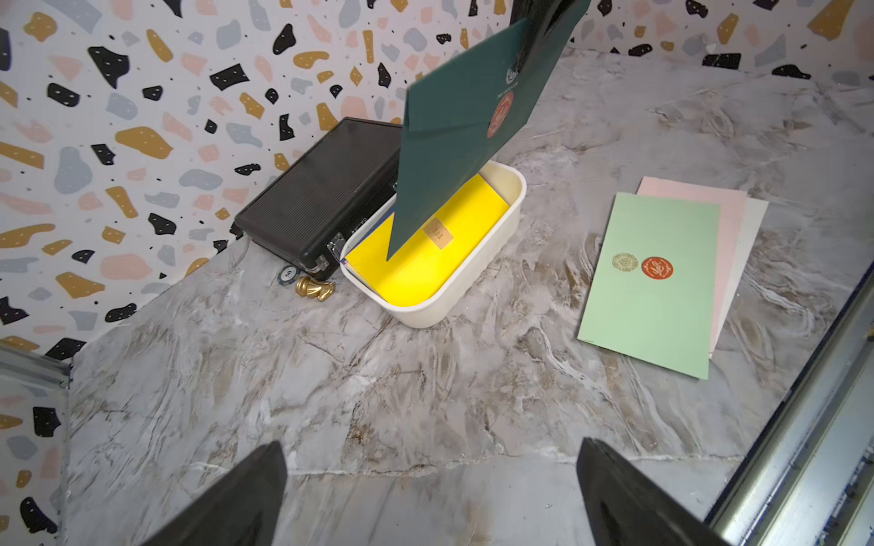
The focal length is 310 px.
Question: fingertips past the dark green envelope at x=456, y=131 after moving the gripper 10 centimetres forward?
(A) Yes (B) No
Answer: (B) No

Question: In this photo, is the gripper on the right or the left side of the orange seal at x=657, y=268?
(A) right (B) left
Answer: (B) left

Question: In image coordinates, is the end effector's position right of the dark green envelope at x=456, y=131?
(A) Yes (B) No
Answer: (B) No

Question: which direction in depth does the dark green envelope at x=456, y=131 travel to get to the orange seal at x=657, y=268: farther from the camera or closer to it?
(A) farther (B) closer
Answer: (A) farther

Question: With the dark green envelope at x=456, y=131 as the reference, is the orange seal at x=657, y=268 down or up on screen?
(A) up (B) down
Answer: (B) down

